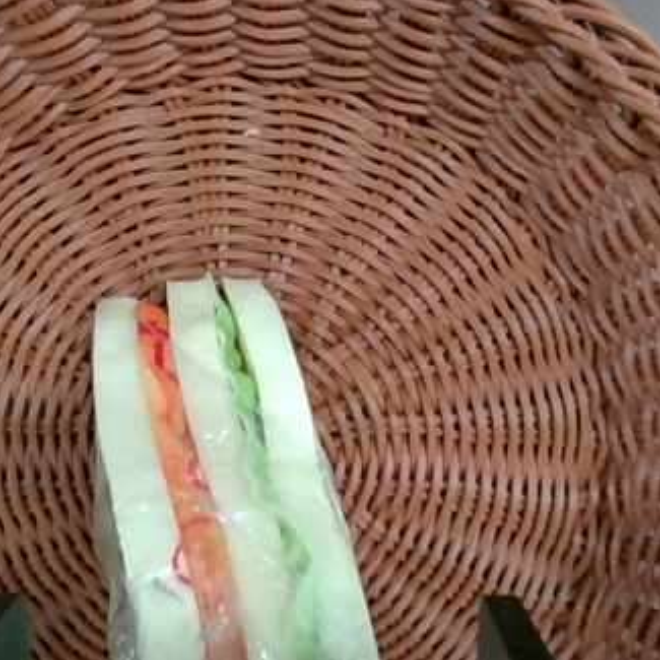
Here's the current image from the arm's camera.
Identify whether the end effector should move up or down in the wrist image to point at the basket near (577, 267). Up.
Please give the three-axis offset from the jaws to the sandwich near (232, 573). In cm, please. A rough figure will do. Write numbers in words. Left by one centimetre; up by one centimetre; back by zero centimetres.
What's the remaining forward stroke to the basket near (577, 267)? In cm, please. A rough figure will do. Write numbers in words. Eight centimetres.
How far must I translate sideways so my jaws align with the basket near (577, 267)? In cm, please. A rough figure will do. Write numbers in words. Right by nine centimetres.
